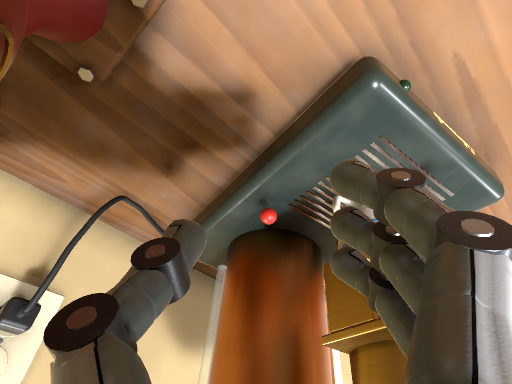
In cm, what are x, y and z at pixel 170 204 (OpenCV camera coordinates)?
(-10.4, 1.5, 37.6)

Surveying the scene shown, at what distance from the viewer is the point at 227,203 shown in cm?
31.2

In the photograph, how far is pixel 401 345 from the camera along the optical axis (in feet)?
0.30

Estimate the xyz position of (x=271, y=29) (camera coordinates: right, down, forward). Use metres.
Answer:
(0.011, -0.116, 0.220)

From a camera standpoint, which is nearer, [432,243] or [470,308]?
[470,308]

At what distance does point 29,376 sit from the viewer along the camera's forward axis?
0.30m

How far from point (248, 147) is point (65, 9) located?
6.75 inches

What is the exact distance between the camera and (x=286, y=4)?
20.8cm

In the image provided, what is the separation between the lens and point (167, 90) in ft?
0.86

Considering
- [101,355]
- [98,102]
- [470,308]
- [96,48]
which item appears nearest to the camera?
[470,308]

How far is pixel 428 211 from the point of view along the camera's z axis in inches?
2.94

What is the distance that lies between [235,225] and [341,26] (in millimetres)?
207

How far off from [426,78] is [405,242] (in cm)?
19.7

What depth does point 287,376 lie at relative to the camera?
0.24 metres

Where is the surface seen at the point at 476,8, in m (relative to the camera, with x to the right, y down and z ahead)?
(0.144, -0.120, 0.202)

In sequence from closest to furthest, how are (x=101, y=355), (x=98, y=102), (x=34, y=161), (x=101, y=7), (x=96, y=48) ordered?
1. (x=101, y=355)
2. (x=101, y=7)
3. (x=96, y=48)
4. (x=98, y=102)
5. (x=34, y=161)

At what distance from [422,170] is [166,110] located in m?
0.23

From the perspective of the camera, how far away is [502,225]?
0.07m

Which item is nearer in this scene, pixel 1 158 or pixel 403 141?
pixel 403 141

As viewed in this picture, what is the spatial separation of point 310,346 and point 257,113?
0.20m

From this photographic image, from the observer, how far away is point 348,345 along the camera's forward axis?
0.19 m

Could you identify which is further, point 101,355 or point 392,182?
point 392,182

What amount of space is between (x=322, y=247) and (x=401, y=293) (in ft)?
0.87
